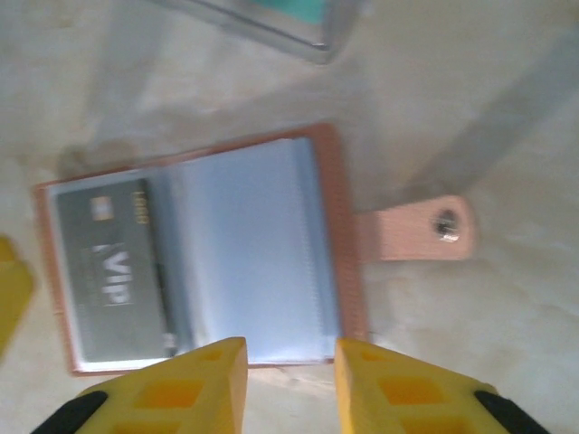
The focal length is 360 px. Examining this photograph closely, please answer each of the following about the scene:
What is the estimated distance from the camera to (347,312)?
0.508ft

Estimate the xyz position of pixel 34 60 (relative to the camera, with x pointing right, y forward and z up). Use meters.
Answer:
(-0.137, 0.189, 0.086)

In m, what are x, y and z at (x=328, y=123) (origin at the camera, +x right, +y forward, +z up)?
(0.017, 0.157, 0.043)

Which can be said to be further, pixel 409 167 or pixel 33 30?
pixel 33 30

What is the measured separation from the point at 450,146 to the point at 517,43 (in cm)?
4.7

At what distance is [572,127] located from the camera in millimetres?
136

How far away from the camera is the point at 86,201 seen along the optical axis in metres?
0.174

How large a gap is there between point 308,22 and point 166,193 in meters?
0.099

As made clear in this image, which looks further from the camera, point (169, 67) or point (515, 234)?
point (169, 67)

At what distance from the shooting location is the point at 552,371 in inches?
5.58

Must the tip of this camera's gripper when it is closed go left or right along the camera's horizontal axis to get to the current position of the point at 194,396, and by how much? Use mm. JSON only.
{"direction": "left", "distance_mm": 19}

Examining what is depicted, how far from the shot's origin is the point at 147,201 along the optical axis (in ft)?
0.545

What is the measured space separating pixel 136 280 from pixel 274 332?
0.071 meters

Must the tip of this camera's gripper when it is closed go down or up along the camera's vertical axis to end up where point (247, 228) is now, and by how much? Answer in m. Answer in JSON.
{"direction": "up", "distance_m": 0.032}

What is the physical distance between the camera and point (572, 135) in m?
0.137

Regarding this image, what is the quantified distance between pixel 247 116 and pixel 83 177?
9.5 centimetres

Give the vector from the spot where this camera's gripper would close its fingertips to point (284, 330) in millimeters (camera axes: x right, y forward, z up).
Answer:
(-3, 61, -12)

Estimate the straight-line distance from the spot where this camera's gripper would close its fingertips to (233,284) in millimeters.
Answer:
72

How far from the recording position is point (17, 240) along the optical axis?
7.78 inches

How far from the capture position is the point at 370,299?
0.512ft

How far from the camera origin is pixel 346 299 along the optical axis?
0.155m

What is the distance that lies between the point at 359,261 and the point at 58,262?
0.156m

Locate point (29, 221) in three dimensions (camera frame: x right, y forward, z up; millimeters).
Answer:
(-144, 195, 0)

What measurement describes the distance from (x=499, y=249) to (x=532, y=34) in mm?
85
